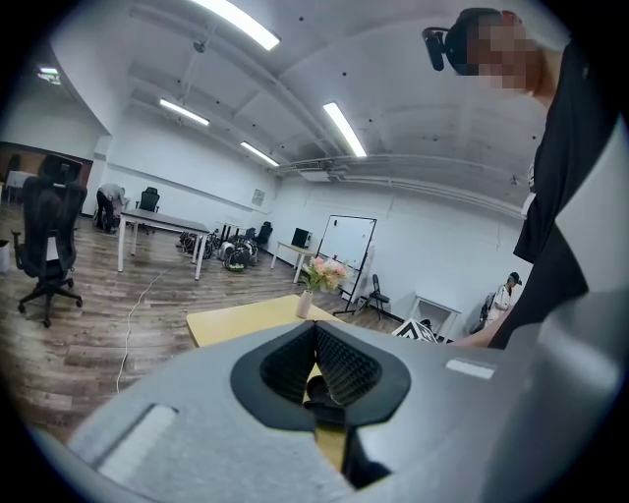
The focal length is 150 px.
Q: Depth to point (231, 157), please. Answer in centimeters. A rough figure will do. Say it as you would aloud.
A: Four hundred twenty-two centimetres
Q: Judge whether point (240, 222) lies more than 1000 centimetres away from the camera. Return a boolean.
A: False
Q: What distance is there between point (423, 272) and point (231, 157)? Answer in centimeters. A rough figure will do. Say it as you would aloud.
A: Six hundred forty-five centimetres
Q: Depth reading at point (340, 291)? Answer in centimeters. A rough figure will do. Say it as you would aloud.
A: Three hundred fifty-four centimetres
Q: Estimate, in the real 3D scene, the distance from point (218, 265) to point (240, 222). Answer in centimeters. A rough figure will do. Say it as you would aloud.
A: Two hundred eighty-four centimetres
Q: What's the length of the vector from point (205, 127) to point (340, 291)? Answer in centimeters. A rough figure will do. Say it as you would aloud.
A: Five hundred ninety-seven centimetres
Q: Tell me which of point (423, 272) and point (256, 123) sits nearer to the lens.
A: Point (423, 272)
